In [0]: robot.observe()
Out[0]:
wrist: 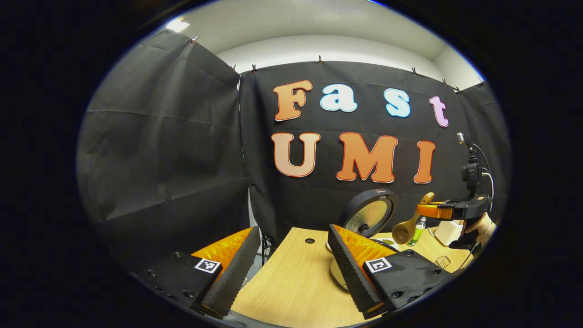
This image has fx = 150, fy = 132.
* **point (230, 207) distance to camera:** 0.853 m
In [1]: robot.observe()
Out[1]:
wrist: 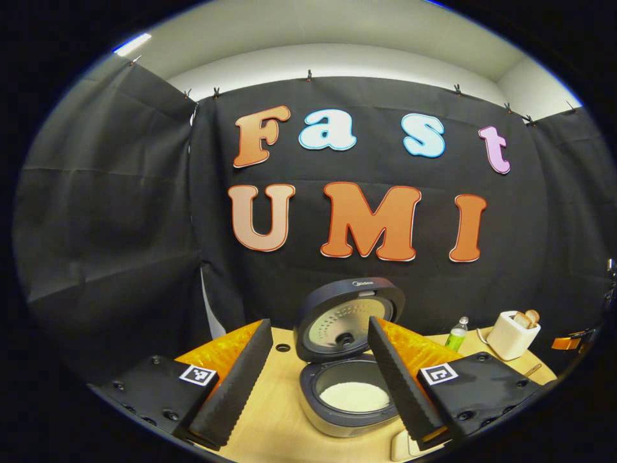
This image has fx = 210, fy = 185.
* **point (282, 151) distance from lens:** 0.820 m
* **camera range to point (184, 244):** 0.871 m
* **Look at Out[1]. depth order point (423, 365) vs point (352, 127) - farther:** point (352, 127)
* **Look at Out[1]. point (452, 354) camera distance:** 0.072 m
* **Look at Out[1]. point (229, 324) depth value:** 1.032 m
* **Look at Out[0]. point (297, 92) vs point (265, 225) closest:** point (297, 92)
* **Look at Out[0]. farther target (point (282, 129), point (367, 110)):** point (282, 129)
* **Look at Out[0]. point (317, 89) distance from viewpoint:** 0.857 m
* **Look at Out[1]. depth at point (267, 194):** 0.851 m
